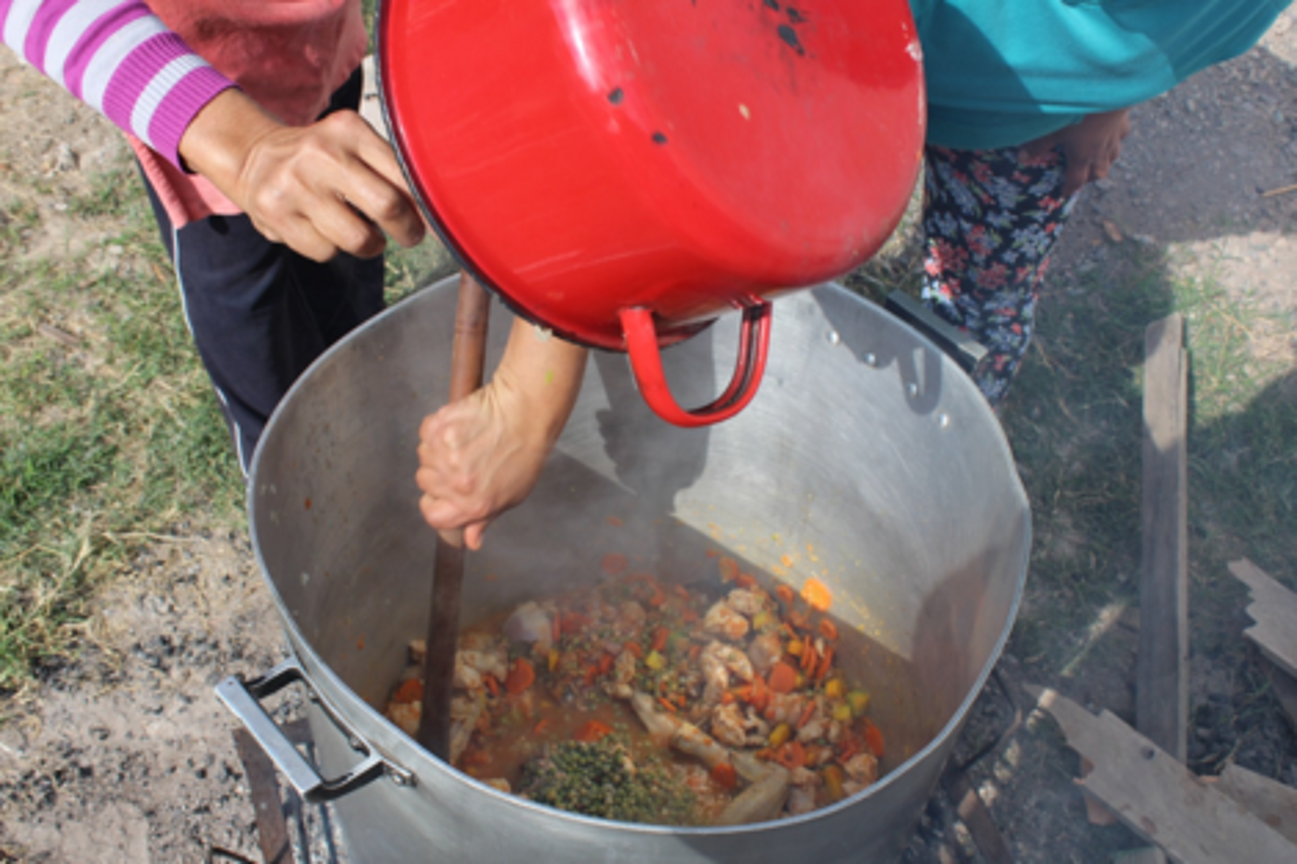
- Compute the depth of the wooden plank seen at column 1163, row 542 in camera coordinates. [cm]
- 153.5 centimeters.
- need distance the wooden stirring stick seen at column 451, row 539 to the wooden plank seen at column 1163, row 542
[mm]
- 888 millimeters.
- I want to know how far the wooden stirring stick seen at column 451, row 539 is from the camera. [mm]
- 1097 millimeters.
